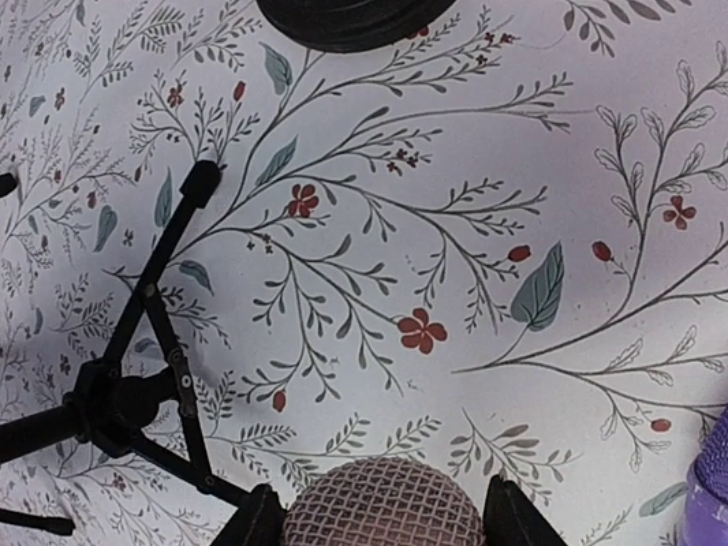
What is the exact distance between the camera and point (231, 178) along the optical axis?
216 millimetres

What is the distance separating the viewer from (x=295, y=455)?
0.698 feet

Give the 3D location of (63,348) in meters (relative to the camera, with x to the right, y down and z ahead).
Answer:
(-0.226, 0.057, 0.297)

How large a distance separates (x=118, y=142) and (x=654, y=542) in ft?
1.156

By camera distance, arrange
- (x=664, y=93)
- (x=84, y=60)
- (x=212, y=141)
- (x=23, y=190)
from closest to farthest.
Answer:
(x=664, y=93)
(x=212, y=141)
(x=84, y=60)
(x=23, y=190)

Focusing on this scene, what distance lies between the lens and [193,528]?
0.831 ft

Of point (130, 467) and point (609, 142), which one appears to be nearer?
point (609, 142)

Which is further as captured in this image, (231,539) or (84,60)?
(84,60)

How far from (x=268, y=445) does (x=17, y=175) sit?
320 millimetres

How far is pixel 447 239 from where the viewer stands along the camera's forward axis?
17.5cm

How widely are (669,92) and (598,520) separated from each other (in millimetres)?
171

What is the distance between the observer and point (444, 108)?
172 millimetres

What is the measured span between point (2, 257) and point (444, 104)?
0.407m

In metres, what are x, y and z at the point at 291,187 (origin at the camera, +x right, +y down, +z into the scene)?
(-0.032, -0.038, 0.202)

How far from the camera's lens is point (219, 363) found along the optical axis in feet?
0.748

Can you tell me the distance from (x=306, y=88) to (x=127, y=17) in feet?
0.543

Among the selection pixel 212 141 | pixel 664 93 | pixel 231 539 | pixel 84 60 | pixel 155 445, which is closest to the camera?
pixel 231 539

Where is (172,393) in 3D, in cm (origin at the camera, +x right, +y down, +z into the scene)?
(-8.9, 5.6, 19.9)

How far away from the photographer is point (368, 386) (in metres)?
0.194

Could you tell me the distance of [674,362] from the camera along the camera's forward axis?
0.142 m

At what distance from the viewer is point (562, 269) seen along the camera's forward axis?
159 mm

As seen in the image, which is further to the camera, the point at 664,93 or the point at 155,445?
the point at 155,445

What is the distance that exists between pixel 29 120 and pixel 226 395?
0.296m
